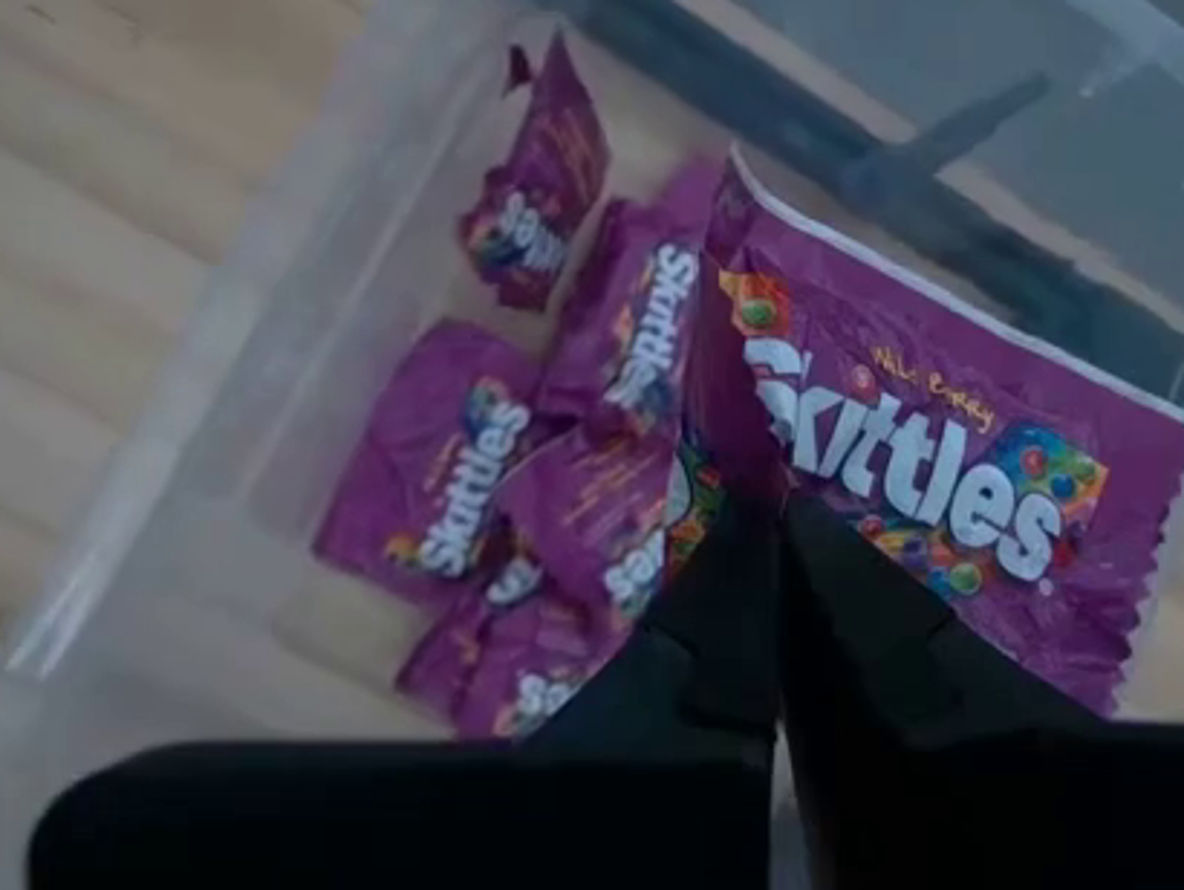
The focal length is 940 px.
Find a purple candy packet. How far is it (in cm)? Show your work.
Pixel: (622, 342)
Edge pixels: (603, 438), (642, 205)
Apparent span = sqrt((642 - 603)^2 + (438 - 205)^2) = 236 px
Actual span: about 7.8 cm
Depth = focal length * actual span / apparent span = 940 * 7.8 / 236 = 31.1 cm
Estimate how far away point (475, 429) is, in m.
0.293
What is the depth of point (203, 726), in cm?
28.5
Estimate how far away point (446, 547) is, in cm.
29.1
